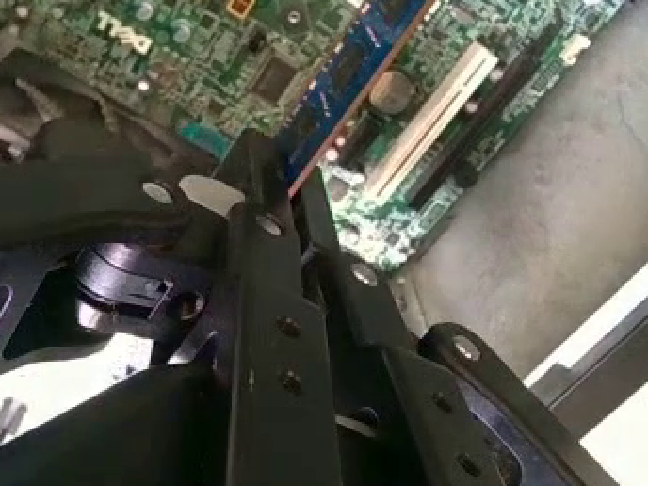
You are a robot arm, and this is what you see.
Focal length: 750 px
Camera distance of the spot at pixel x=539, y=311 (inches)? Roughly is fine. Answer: From where the picture was taken, the spot at pixel x=539, y=311 is about 12 in away.
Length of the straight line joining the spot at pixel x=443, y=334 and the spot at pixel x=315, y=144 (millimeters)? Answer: The estimated distance from the spot at pixel x=315, y=144 to the spot at pixel x=443, y=334 is 45 mm.
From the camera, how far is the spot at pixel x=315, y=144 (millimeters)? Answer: The spot at pixel x=315, y=144 appears at a camera distance of 144 mm.
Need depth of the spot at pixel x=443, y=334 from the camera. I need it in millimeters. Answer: Relative to the camera, the spot at pixel x=443, y=334 sits at a depth of 122 mm.
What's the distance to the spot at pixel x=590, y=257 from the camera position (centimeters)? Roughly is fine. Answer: The distance from the camera to the spot at pixel x=590, y=257 is 29 cm.
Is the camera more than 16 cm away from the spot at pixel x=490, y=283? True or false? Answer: true
